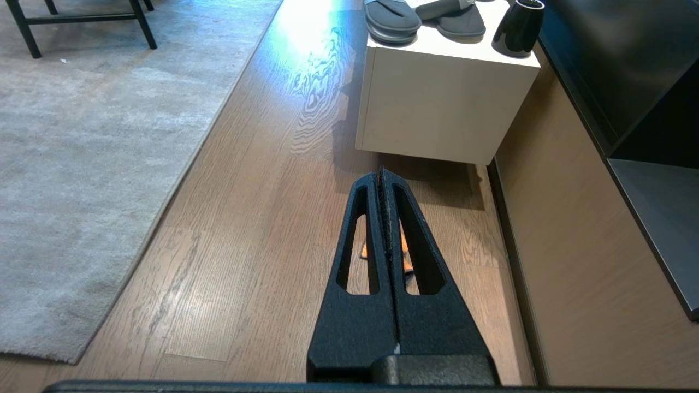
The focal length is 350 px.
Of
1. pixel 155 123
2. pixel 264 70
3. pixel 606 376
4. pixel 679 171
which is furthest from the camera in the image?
pixel 264 70

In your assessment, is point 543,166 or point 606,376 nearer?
point 606,376

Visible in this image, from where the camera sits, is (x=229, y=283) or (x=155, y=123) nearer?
(x=229, y=283)

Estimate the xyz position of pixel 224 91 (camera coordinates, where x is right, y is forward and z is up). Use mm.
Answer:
(-452, 1270, 374)

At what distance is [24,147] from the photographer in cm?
101.0

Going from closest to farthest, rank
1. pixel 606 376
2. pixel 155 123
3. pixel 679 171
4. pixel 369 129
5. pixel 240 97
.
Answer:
pixel 606 376 → pixel 679 171 → pixel 369 129 → pixel 155 123 → pixel 240 97

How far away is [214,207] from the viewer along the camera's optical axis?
0.94m

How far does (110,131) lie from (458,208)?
109.0cm

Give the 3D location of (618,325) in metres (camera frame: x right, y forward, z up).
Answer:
(0.414, 0.527, -0.201)

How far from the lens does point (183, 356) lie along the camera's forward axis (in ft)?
2.27

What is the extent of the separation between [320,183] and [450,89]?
0.44 m

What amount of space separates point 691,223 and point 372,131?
0.64m

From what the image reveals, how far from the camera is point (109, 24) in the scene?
4.942 feet

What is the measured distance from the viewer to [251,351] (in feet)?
2.32

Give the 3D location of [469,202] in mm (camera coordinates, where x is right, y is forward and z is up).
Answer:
(357, 1035, -23)

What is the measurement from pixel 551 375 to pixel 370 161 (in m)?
0.71

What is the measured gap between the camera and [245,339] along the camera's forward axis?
0.72 meters

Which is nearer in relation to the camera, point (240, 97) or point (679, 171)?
point (679, 171)

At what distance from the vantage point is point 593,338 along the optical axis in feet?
1.89

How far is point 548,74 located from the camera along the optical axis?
0.82 metres

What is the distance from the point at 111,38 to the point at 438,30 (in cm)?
136.5

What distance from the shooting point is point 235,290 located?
2.591ft

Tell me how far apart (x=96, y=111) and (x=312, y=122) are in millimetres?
702
